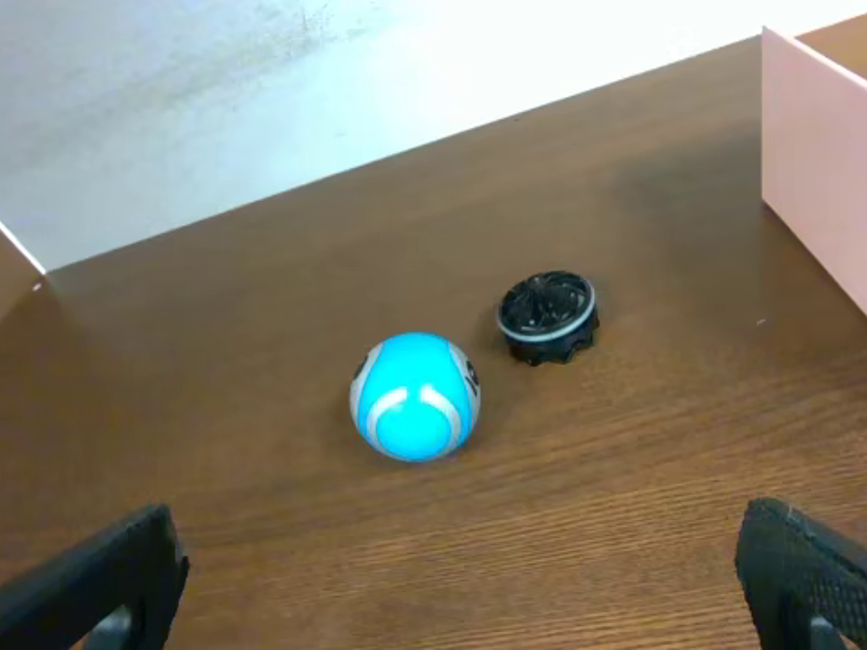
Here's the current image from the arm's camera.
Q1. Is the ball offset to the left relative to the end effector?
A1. Yes.

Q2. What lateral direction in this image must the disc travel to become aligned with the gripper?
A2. Left.

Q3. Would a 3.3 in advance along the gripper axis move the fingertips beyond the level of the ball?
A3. No.

